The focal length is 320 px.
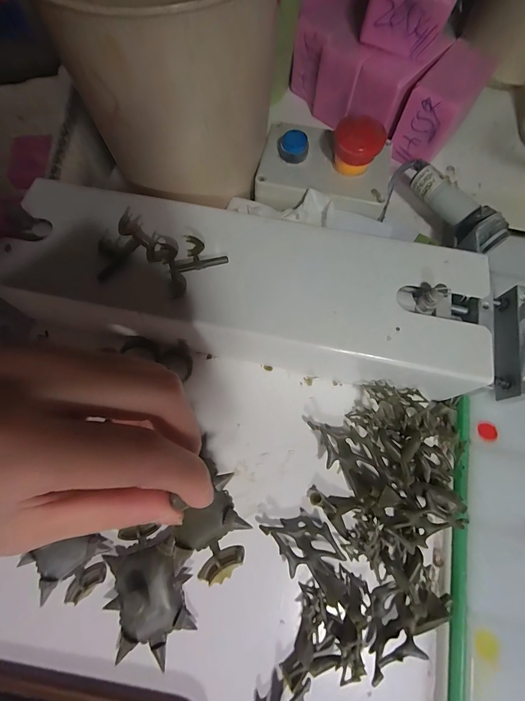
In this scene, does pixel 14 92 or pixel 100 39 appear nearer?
pixel 100 39

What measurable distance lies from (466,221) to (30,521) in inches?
10.12

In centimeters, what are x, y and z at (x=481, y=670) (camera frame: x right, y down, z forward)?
(9.6, 14.1, 14.0)

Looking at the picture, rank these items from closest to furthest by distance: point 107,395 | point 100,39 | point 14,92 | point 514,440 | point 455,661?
point 107,395, point 100,39, point 455,661, point 514,440, point 14,92

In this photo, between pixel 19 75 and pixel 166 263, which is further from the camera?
pixel 19 75

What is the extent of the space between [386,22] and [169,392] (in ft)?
0.882

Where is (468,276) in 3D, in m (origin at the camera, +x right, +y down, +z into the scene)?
(0.105, -0.038, 0.166)

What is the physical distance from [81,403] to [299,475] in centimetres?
12.1

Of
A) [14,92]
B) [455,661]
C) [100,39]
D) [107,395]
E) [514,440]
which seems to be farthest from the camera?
[14,92]

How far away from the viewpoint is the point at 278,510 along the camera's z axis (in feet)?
0.543

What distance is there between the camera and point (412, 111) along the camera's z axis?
22.1 cm

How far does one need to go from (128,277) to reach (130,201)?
50 millimetres

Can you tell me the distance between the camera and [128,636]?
140 millimetres

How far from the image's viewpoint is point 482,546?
0.158 m

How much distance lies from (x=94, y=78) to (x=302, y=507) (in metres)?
0.223

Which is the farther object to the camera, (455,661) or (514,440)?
(514,440)

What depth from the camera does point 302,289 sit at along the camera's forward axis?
0.552ft

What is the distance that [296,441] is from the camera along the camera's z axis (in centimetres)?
17.7

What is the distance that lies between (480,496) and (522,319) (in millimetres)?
96

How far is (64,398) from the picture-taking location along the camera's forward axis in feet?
0.286

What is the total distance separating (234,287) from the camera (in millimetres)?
164

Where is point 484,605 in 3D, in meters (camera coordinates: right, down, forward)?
(0.103, 0.119, 0.149)

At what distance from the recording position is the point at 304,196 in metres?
0.198
